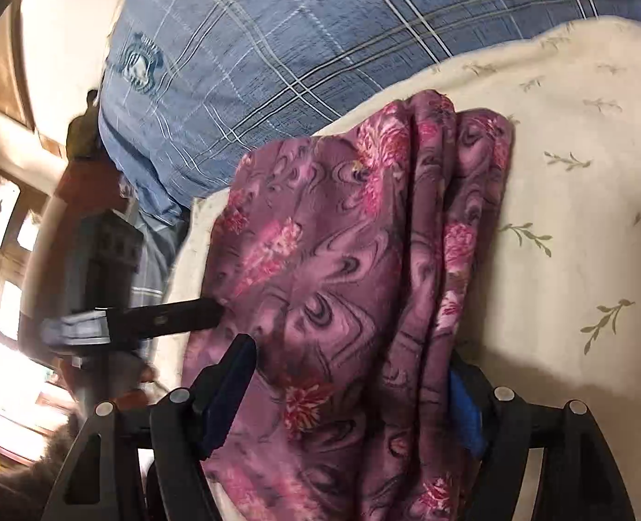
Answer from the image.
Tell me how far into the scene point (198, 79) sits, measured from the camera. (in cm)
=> Approx. 29.1 centimetres.
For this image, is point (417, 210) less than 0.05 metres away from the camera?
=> No.
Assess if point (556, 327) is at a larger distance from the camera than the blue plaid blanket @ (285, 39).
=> No.
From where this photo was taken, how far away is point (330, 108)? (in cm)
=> Approx. 26.8 centimetres.
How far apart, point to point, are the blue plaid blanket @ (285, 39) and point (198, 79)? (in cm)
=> Approx. 15.0 centimetres.
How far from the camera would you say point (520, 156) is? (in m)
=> Approx. 0.112 metres.
